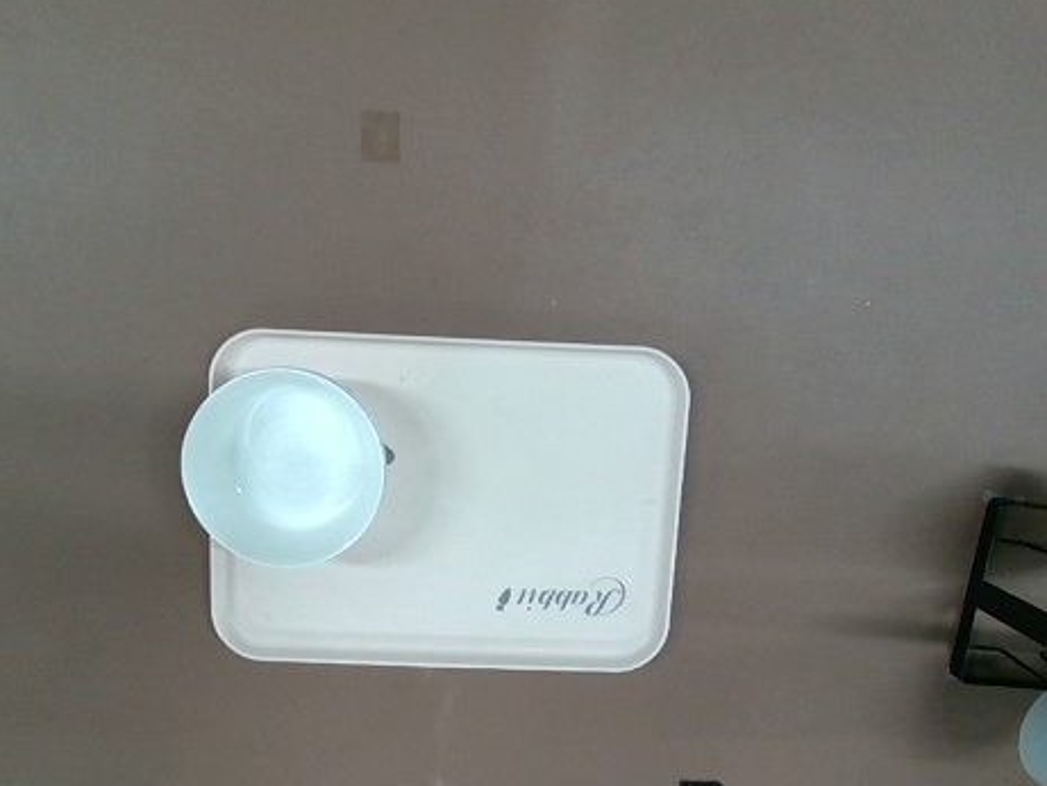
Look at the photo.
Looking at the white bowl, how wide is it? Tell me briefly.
The white bowl: about 118 millimeters.
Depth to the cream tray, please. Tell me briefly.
Roughly 582 millimeters from the viewpoint.
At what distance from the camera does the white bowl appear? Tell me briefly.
It's about 556 millimeters away.
